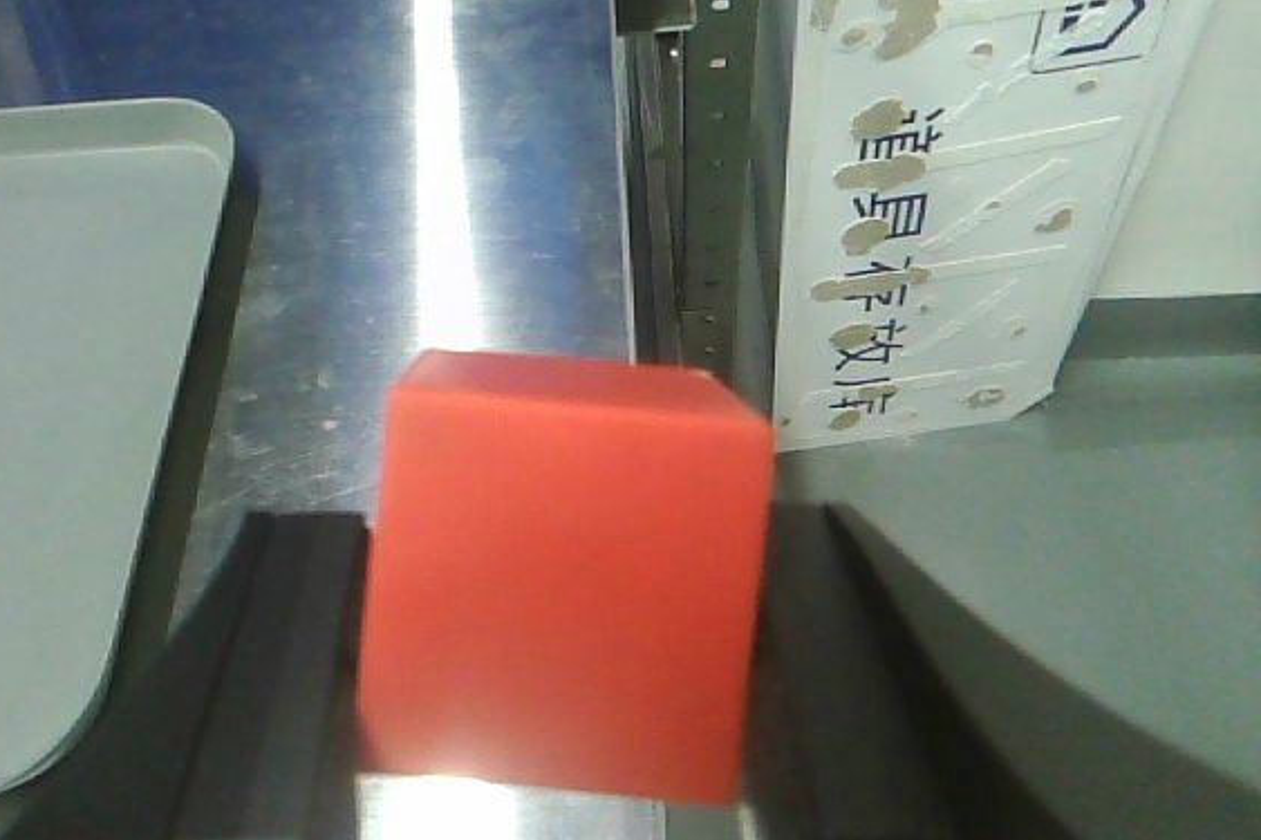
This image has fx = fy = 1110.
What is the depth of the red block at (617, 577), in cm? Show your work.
True size ≈ 3.1 cm
Opposite edges: (372, 553), (758, 592)
Apparent size = √((758 − 372)² + (592 − 553)²) = 388 px
Depth = focal length × true size / apparent size = 1110 × 3.1 / 388 = 8.9 cm
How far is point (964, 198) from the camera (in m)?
0.917
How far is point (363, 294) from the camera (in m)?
0.365
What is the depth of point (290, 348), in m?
0.354
